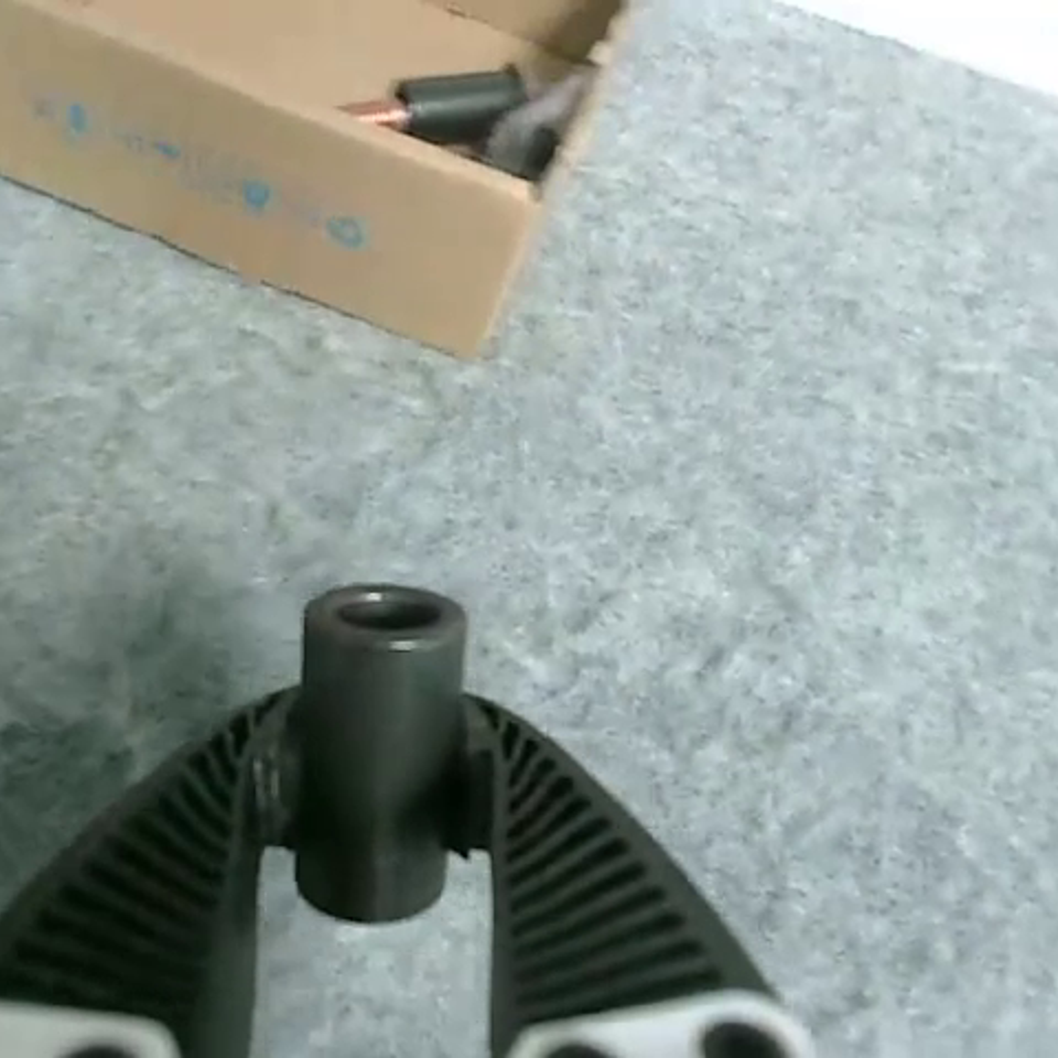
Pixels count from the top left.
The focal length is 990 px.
How wide is the sleeve at (382, 739) where the fingers would close on it?
[1] 34 millimetres
[2] 19 millimetres

2

Sanity check: how long is the sleeve at (382, 739) really?
[1] 39 millimetres
[2] 74 millimetres
[3] 11 millimetres
[4] 21 millimetres

1

I'd like the distance from the camera to the sleeve at (382, 739).
[1] 108 millimetres
[2] 50 millimetres

1

